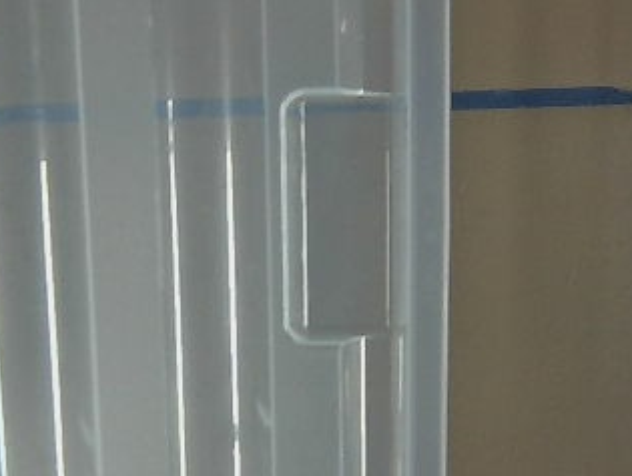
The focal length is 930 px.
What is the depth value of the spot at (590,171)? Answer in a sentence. The spot at (590,171) lies at roughly 503 mm from the camera.
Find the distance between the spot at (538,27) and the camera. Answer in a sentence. The distance from the camera to the spot at (538,27) is 490 mm.
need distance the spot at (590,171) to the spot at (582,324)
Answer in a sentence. Between the spot at (590,171) and the spot at (582,324), the distance is 84 mm.
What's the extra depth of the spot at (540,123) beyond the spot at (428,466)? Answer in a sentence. The additional distance from the camera to the spot at (540,123), beyond the spot at (428,466), is 171 mm.
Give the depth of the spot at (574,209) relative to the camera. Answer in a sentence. The distance from the camera to the spot at (574,209) comes out to 506 mm.
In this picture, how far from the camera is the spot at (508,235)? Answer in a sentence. Looking through the camera, the spot at (508,235) is about 509 mm away.
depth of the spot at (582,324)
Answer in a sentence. The spot at (582,324) has a depth from the camera of 517 mm.
